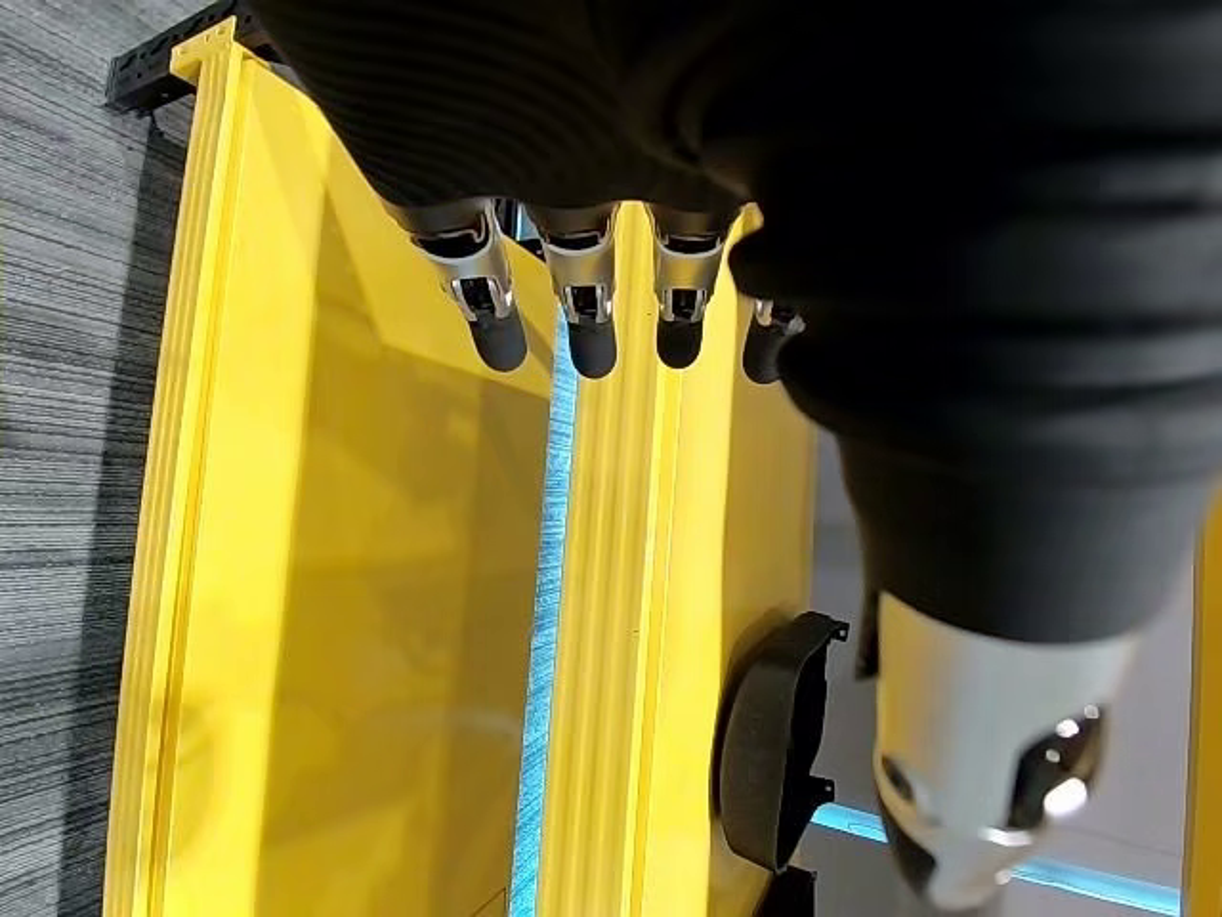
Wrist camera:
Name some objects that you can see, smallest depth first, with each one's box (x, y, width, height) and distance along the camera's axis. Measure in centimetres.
1. black plastic part: [470, 309, 57, 64], 15.8 cm
2. black plastic part: [743, 317, 44, 67], 16.0 cm
3. black plastic part: [567, 319, 50, 59], 17.5 cm
4. black plastic part: [657, 317, 46, 52], 17.8 cm
5. black plastic part: [714, 611, 134, 260], 33.4 cm
6. black plastic part: [107, 0, 172, 113], 52.5 cm
7. yellow plastic bin: [105, 21, 708, 896], 56.1 cm

